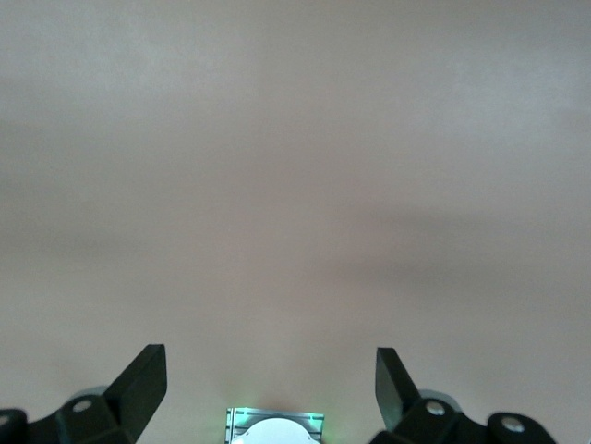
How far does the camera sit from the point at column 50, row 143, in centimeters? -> ~55.5 cm
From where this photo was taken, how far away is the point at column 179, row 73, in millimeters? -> ~530 mm
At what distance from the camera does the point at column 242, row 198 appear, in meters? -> ~0.588 m
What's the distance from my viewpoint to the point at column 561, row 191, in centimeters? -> ~59.7 cm
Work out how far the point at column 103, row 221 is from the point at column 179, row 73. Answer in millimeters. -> ~273 mm
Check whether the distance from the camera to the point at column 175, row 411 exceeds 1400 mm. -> no
